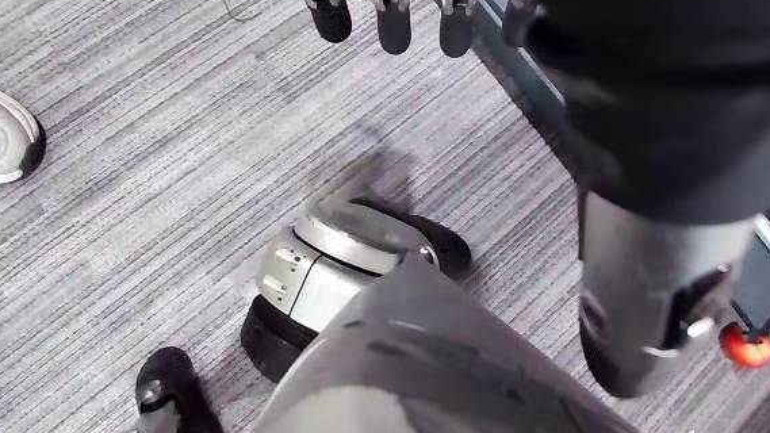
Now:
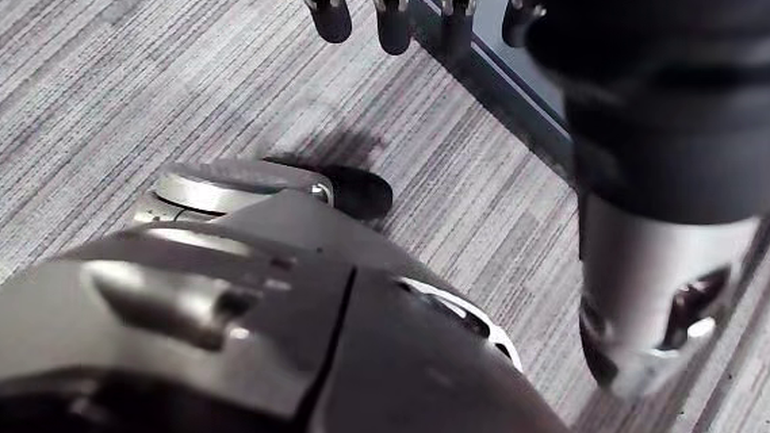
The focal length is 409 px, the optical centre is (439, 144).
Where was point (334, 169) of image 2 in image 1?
[421, 222]
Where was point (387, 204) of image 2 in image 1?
[467, 266]
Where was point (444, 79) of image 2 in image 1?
[541, 150]
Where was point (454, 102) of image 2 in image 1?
[547, 174]
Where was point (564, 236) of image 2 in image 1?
hidden
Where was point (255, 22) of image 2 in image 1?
[374, 71]
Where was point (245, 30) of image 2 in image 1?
[364, 77]
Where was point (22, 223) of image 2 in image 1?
[142, 218]
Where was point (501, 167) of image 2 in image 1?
hidden
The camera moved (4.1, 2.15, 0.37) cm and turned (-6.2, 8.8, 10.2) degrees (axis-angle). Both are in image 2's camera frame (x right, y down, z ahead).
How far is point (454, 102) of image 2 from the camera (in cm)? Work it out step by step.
In image 1: (547, 174)
Lens distortion: small
Without the rotation = (547, 174) rotated by (6.2, -8.8, -10.2) degrees = (482, 116)
Disparity in x = 482 - 454 = 28 px
Pixels from centre = 482 - 439 = 43 px
Depth = (focal length * move right - pixels from centre * move ahead) / disparity = (409 * 4.1 - 43 * 0.37) / 28 = (1676.9 - 15.91) / 28 = 1660.99 / 28 = 59.3 cm
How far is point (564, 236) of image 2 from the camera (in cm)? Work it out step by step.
In image 1: hidden, so can't triangulate
Depth ~ 61.6 cm
